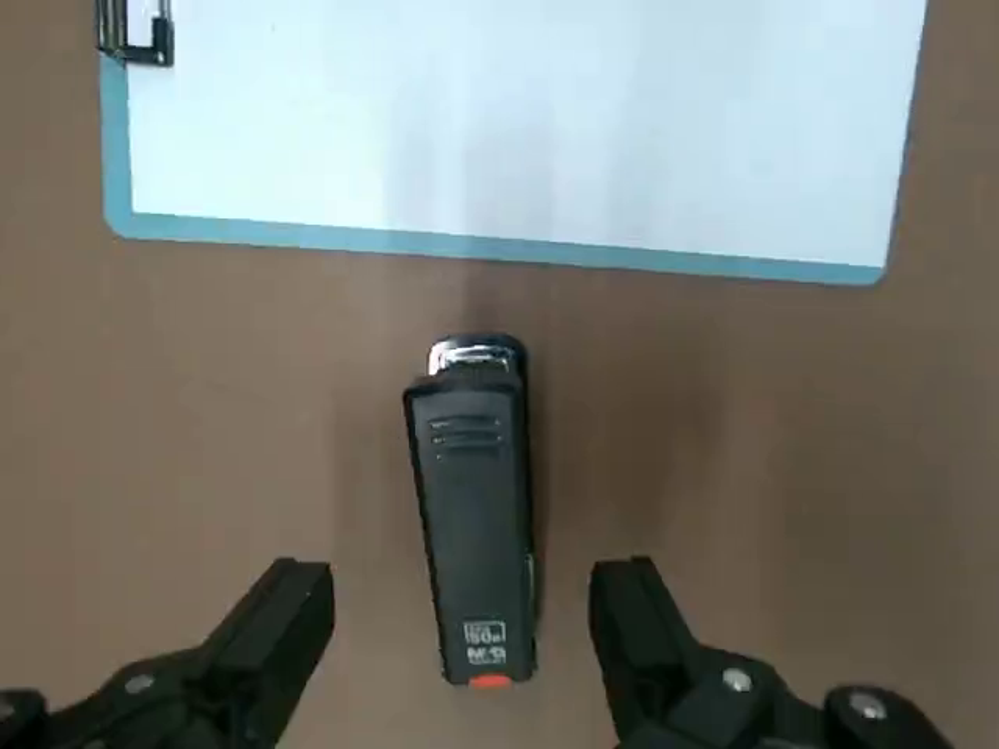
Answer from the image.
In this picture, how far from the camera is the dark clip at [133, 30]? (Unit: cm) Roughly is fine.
~22cm
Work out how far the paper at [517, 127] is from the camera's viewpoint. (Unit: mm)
~231mm
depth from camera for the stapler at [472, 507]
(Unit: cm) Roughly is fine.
~18cm
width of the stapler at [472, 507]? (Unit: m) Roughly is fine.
~0.03m
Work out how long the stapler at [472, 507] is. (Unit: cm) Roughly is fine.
~13cm
